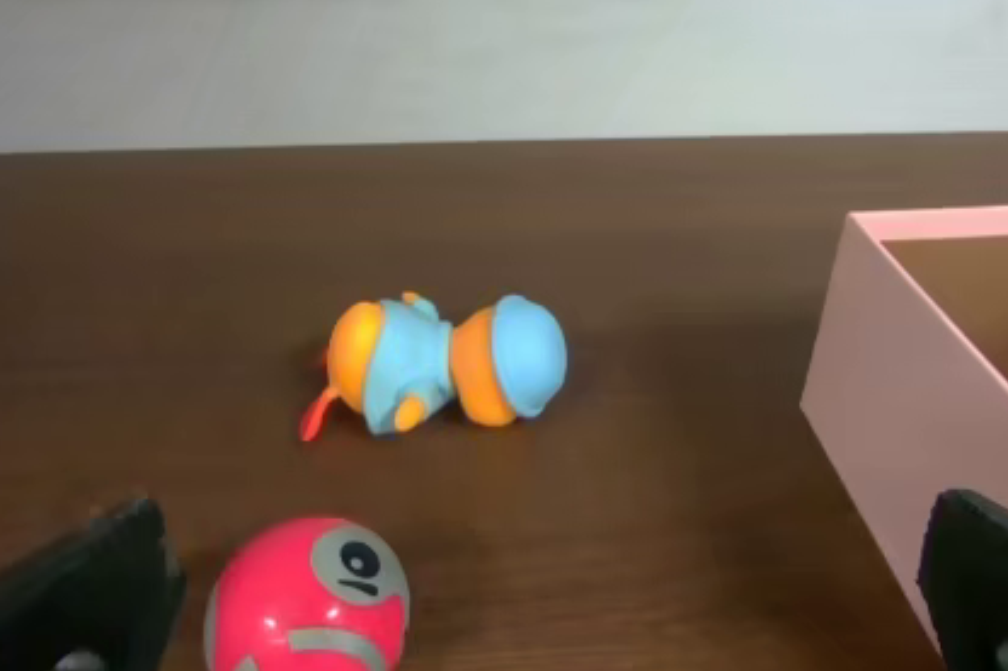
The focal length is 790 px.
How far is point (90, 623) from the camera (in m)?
0.078
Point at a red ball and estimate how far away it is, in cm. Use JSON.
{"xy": [308, 597], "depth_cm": 21.4}
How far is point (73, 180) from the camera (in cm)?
55.6
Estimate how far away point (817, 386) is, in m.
0.348
